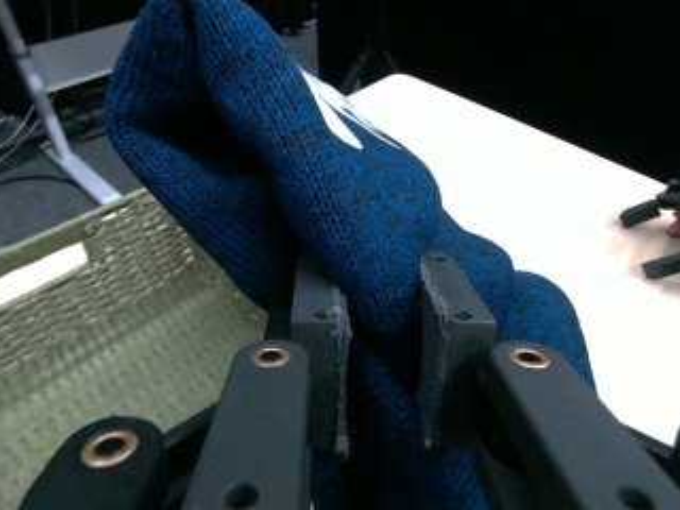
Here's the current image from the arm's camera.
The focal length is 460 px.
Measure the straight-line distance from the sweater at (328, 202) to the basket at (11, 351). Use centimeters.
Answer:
roughly 40.2 centimeters
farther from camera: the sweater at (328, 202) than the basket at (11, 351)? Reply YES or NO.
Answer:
NO
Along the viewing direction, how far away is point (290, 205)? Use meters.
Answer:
roughly 0.089 meters
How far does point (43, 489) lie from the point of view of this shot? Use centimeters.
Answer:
roughly 4.9 centimeters
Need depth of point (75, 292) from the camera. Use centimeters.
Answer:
roughly 38.4 centimeters
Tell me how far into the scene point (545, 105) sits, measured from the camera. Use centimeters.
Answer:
roughly 126.0 centimeters
